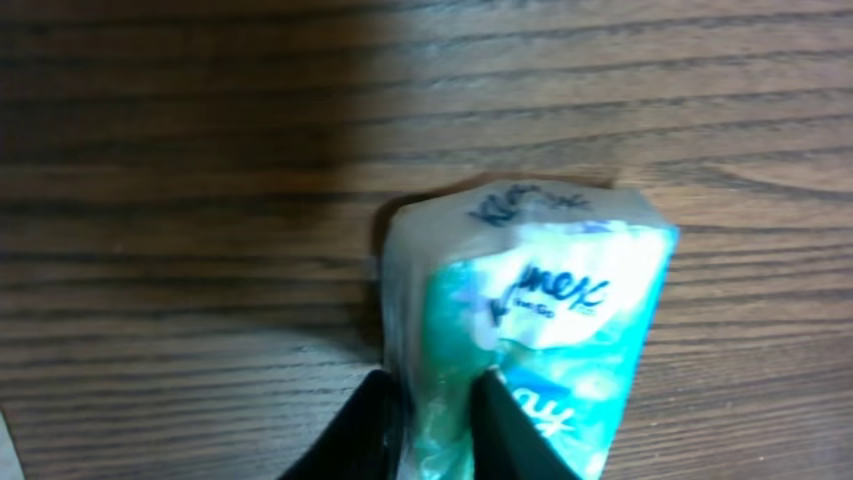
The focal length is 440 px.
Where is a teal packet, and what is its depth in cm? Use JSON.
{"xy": [525, 260], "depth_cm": 7.3}
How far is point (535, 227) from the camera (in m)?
0.07
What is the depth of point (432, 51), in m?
0.07
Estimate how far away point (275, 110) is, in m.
0.07
